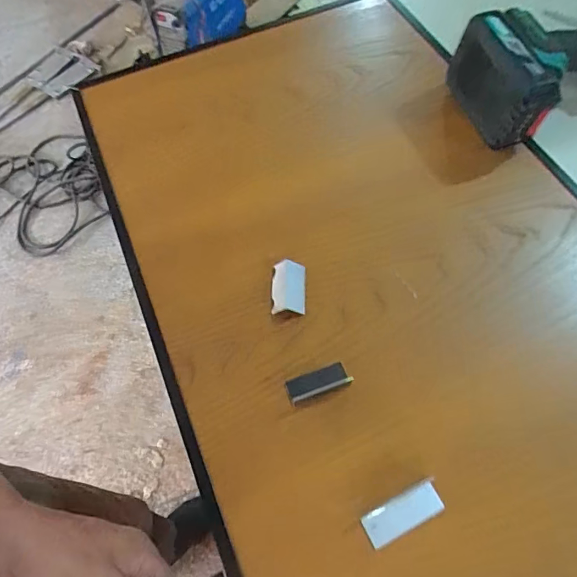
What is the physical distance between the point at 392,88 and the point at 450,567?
44.2 centimetres

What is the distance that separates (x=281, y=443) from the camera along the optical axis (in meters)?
0.312

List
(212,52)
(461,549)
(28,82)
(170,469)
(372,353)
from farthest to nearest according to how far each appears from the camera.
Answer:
(28,82) → (170,469) → (212,52) → (372,353) → (461,549)

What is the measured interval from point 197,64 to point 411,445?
1.511 ft

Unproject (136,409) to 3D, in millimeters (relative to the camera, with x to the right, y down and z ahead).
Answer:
(-461, 366, 1303)

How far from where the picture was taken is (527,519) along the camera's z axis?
28.7 centimetres

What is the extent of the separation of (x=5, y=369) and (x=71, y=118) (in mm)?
1156

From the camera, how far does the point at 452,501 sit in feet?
0.948

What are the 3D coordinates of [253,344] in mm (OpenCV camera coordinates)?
(-28, 45, 346)

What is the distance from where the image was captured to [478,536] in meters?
0.281

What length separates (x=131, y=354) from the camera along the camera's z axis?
4.519 ft

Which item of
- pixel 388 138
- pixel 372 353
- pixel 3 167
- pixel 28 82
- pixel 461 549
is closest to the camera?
pixel 461 549

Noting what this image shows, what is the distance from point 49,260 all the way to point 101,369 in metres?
0.491

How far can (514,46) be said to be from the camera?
0.369 meters

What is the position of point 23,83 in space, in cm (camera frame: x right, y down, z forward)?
(-123.0, -95.2, 199.5)

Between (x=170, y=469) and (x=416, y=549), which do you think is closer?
(x=416, y=549)

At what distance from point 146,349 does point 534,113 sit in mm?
1260

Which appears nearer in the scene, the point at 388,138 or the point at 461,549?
the point at 461,549

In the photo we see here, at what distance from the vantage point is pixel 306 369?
1.092 ft

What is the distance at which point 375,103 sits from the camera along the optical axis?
1.519ft

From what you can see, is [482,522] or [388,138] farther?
[388,138]

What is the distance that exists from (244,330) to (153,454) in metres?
1.061

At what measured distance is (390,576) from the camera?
10.74 inches
